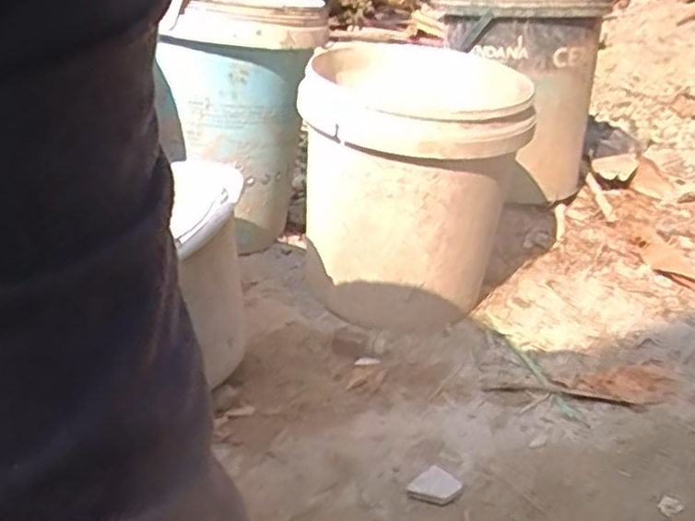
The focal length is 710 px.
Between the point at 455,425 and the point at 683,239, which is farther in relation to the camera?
the point at 683,239

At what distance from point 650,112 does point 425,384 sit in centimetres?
153.5

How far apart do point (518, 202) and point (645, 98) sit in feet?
3.084

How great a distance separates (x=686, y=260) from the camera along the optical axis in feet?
4.139

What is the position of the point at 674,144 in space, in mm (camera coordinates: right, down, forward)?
(875, -310, 1901)

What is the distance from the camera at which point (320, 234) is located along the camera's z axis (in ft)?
3.149

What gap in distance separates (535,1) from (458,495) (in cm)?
90.7

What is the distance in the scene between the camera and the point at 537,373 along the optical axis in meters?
0.909

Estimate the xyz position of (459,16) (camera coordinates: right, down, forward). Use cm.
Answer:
(19.8, -43.4, 125.7)

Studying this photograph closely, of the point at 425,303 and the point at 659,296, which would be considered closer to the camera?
the point at 425,303

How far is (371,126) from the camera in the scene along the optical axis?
838 mm

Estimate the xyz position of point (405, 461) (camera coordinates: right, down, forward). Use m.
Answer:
(0.060, 0.208, 0.734)

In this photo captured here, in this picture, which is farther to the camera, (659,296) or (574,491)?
(659,296)

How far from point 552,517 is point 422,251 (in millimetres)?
354

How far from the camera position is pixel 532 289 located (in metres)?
1.112

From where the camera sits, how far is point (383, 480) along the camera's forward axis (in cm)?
71.2

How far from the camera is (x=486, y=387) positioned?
88.0cm

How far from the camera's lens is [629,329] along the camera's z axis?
1.038 meters

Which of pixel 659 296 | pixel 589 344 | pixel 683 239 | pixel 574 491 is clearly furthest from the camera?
pixel 683 239

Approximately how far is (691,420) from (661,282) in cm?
36.2

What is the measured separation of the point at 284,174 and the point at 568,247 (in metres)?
0.519

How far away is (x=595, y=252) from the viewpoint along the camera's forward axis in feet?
4.059

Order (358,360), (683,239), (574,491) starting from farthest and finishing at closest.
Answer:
(683,239), (358,360), (574,491)
